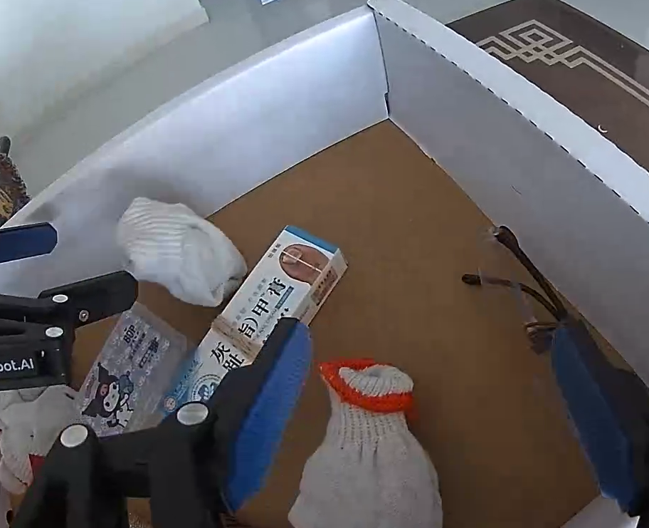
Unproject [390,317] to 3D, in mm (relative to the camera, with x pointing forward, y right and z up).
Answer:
(236, 35, -29)

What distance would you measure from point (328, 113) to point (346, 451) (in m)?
0.214

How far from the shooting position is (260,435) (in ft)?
0.284

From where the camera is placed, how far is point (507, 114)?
0.564 feet

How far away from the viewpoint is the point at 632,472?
0.056 m

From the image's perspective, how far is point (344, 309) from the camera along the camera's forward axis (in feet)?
0.809

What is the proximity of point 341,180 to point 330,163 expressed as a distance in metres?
0.020

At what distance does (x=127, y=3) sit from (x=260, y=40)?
612mm

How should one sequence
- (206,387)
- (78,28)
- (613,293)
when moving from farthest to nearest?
(78,28), (206,387), (613,293)

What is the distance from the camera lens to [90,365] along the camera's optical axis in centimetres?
27.9

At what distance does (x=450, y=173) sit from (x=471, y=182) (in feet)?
0.084

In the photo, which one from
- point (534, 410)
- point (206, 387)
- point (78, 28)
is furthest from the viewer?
point (78, 28)

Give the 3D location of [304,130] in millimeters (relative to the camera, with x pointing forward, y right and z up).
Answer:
(291, -16, 91)

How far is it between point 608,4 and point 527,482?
66.76 inches

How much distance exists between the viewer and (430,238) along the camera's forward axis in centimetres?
25.2

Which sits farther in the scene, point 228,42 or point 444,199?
point 228,42

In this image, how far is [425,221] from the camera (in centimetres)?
25.9

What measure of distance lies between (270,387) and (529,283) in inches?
6.91

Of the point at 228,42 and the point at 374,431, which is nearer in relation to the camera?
the point at 374,431

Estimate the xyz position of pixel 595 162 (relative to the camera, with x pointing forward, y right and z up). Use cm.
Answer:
(13.9, 10.2, 3.8)

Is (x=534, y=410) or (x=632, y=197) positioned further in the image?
(x=534, y=410)

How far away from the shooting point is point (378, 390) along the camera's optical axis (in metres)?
0.188

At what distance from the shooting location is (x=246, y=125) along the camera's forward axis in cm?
27.1
